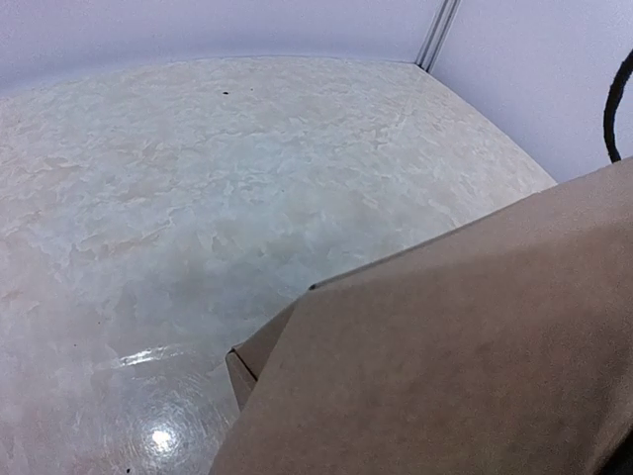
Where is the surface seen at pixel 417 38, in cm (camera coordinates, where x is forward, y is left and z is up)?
(66.3, -22.1, 44.1)

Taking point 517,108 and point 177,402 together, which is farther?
point 517,108

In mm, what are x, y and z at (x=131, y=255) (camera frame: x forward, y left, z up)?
(224, 132, -12)

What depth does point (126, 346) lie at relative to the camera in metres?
0.18

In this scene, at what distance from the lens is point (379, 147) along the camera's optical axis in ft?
1.28

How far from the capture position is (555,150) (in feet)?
1.72

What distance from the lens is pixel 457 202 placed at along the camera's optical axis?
1.177ft

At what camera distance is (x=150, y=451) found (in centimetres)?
14.8

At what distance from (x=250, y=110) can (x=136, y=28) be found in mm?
242

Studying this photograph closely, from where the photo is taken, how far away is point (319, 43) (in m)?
0.57

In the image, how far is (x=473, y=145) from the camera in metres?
0.47

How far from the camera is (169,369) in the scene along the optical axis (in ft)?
0.60

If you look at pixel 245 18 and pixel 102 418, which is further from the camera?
pixel 245 18

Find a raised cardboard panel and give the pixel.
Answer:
(455,346)

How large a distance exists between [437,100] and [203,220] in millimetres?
473

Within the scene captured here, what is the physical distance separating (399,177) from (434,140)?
0.430 feet

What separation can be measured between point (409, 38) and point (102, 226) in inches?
27.56

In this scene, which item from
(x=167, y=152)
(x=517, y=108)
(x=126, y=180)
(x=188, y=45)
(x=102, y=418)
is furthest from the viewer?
(x=517, y=108)
